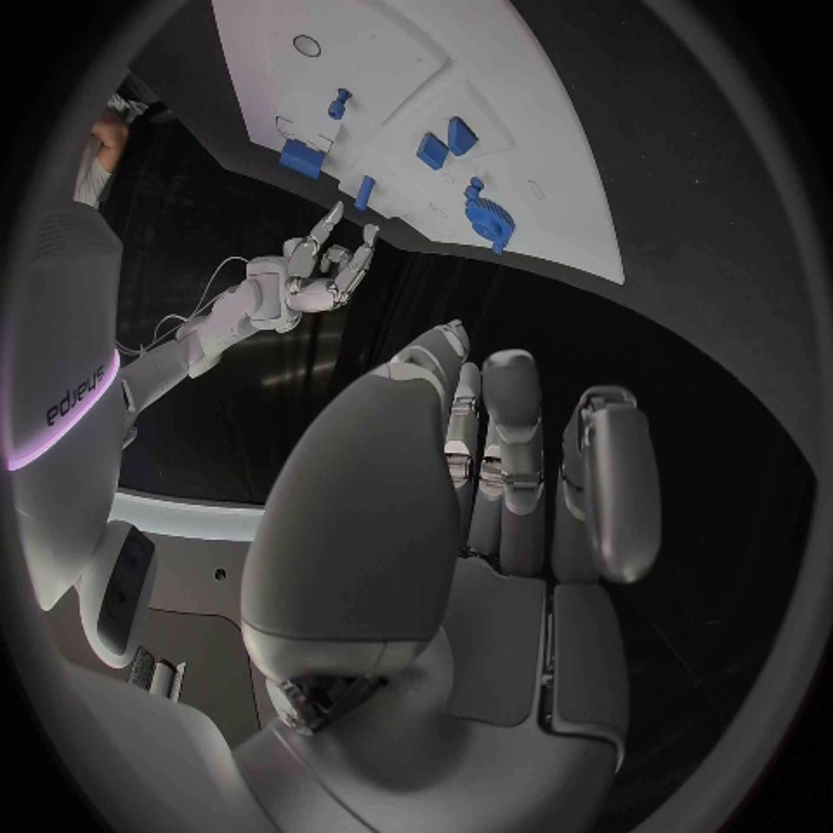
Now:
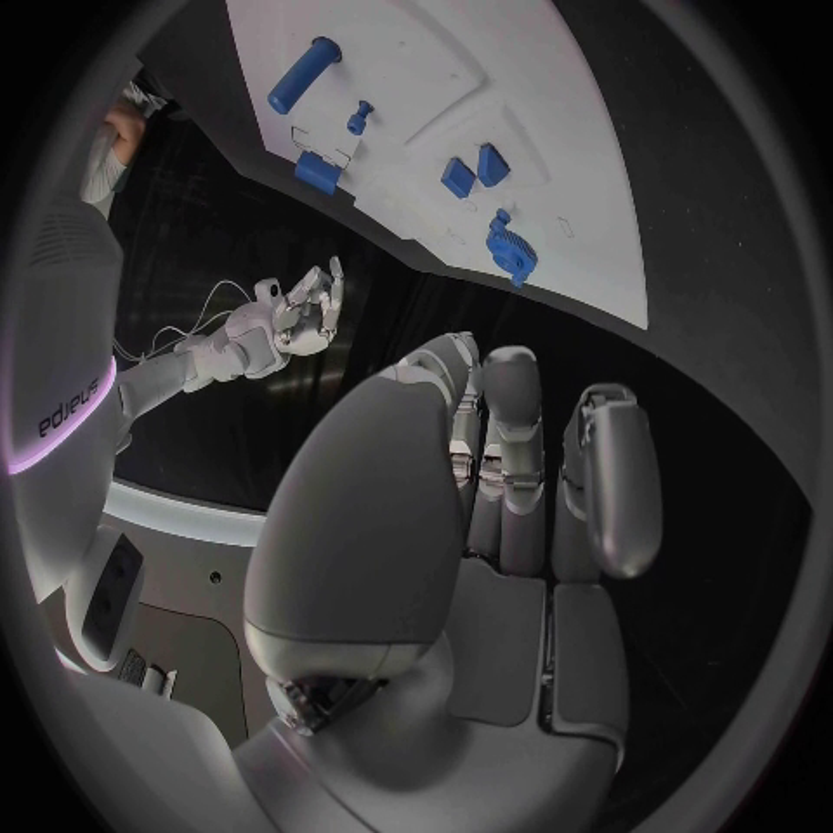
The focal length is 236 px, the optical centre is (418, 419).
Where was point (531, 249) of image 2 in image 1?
[508, 214]
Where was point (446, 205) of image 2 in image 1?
[425, 179]
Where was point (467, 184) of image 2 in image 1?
[441, 156]
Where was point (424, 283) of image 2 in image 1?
[412, 265]
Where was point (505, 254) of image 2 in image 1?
[484, 221]
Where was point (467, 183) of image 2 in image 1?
[441, 155]
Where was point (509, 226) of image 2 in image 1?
[483, 193]
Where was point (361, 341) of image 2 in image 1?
[352, 326]
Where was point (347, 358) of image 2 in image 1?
[339, 347]
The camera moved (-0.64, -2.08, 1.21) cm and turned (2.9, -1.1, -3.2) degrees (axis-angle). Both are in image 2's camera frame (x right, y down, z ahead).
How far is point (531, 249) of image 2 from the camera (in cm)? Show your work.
In image 1: (508, 214)
Lens distortion: too large to triangulate
Depth ~ 20.6 cm
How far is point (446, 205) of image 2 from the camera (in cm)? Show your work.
In image 1: (425, 179)
Lens distortion: too large to triangulate
Depth ~ 22.1 cm
